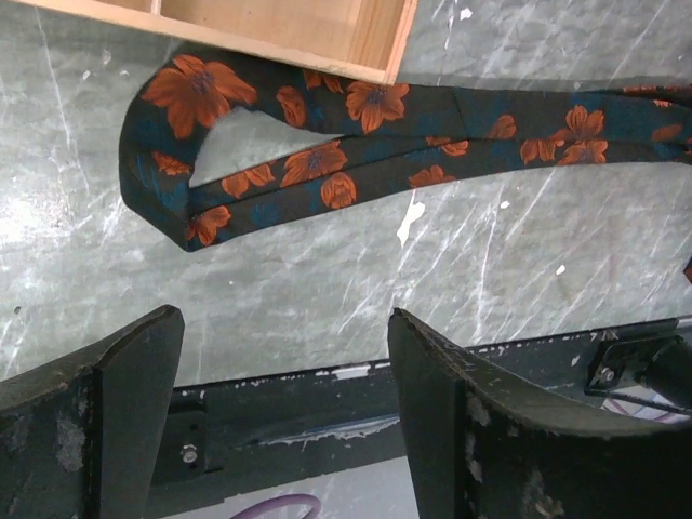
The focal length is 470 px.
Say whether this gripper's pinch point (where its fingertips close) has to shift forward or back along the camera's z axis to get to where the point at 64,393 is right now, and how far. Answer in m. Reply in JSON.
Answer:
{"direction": "back", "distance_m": 0.073}

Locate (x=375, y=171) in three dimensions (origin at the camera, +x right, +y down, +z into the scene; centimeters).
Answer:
(1.8, -5.6, 29.8)

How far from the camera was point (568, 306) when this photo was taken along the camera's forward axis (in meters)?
0.461

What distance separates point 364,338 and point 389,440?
123 millimetres

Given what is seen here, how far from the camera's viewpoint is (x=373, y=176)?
299 millimetres

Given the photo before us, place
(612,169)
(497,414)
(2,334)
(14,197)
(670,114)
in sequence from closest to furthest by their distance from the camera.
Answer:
(497,414) < (14,197) < (2,334) < (670,114) < (612,169)

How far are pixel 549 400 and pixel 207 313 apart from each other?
0.253 meters

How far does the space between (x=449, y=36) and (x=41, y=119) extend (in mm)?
232

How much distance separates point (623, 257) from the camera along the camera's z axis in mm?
462

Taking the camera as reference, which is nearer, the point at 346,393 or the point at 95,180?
the point at 95,180

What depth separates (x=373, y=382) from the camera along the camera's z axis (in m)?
0.394

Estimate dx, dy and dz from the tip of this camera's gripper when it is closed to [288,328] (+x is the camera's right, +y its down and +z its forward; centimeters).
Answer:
(-2.2, 3.1, 18.6)

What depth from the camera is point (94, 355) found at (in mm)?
95

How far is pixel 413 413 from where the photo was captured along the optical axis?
0.119 m

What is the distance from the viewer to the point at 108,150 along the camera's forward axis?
0.766ft

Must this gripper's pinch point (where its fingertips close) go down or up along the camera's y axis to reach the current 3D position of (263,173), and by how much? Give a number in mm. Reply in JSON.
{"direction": "up", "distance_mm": 69}

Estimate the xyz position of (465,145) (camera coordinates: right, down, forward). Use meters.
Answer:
(0.079, -0.076, 0.321)

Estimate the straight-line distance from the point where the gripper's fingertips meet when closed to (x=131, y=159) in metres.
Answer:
0.136

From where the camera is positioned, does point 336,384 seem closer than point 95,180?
No

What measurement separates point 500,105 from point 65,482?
12.12 inches

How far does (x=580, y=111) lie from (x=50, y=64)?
12.77 inches

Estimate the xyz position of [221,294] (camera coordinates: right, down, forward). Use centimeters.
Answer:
(-8.2, 2.3, 29.9)

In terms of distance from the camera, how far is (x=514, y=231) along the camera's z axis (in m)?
0.385

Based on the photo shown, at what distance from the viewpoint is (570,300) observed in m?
0.457

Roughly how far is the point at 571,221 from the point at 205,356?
0.315 m

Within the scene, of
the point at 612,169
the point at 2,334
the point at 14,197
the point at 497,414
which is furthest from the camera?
the point at 612,169
